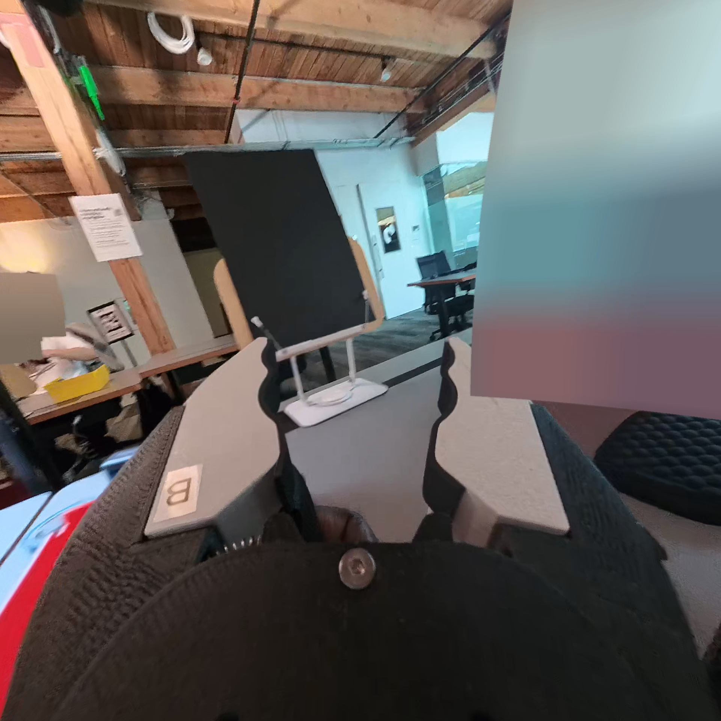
Query: How far is the spot at (x=259, y=376) from where the picture was taken? Reply in plain English.
Result: That's 10.0 cm.
Query: How far is the spot at (x=167, y=334) from where the picture was taken? Reply in plain English.
Result: That's 250.7 cm.
Query: How far is the spot at (x=154, y=127) from where the picture was taken? Reply in plain English.
Result: That's 415.4 cm.
